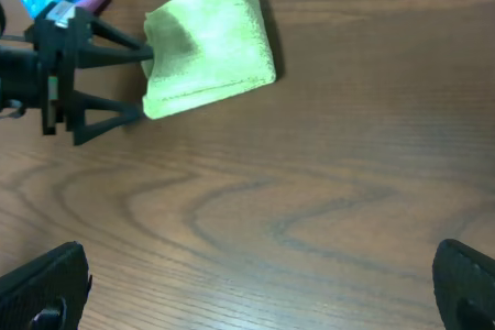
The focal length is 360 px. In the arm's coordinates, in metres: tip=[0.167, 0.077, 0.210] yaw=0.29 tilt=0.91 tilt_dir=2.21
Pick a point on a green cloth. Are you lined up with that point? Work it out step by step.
Green cloth: at (210, 65)
Spot straight below the gripper: (367, 283)
Error right in the picture ≈ -0.132 m
Error up in the picture ≈ 0.214 m
Picture right, in the arm's axes = (cos(yaw), sin(yaw)) = (cos(0.29), sin(0.29)) = (0.958, 0.286)
Picture up, in the arm's axes = (-sin(yaw), cos(yaw)) = (-0.286, 0.958)
Move = error right * picture right + error up * picture up = -0.132 * (0.958, 0.286) + 0.214 * (-0.286, 0.958) = (-0.188, 0.167) m
Target = tip + move = (0.167, 0.077) + (-0.188, 0.167) = (-0.021, 0.244) m
Distance to move = sqrt((-0.188)^2 + 0.167^2) = 0.251 m
Lined up (within 0.02 m)? 0.251 >= 0.02, so no
